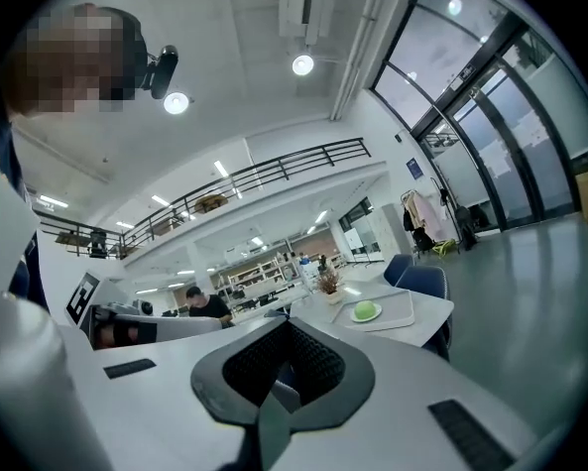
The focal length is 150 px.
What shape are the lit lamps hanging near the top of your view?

They look round.

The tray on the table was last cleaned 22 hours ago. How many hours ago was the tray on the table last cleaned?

It was last cleaned 22 hours ago.

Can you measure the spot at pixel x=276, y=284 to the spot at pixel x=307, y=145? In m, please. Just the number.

3.85

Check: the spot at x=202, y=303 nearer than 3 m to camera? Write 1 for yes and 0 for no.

1

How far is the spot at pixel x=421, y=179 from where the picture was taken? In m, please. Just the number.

2.79

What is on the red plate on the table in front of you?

The plate isn't red but white, and there is a green object on it.

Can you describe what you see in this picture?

I see a bright, high-ceilinged indoor space with a dark gripper over a white surface in front, a table with chairs, a person in dark clothes in the background, a railed upper level, and tall glass doors on the right.

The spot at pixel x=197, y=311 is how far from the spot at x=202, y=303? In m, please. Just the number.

0.12

